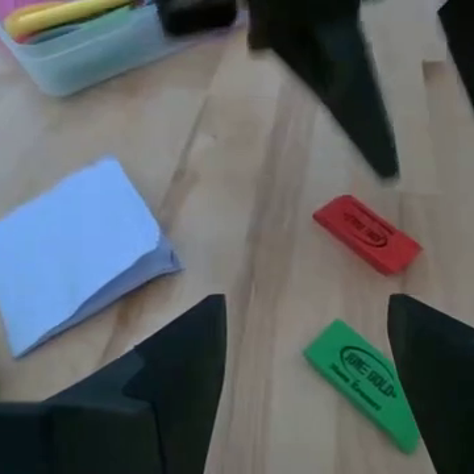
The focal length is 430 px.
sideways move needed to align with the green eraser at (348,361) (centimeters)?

It comes to 1.9 centimeters to the right.

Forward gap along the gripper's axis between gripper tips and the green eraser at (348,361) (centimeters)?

Something like 3.6 centimeters.

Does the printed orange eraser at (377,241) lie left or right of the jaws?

Right, that's it.

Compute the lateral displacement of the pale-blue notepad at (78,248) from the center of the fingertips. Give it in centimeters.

9.5 centimeters to the left to line up with the pale-blue notepad at (78,248).

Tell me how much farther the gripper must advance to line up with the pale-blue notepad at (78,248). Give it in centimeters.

That'd be 7.8 centimeters.

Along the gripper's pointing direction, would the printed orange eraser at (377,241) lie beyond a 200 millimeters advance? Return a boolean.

False

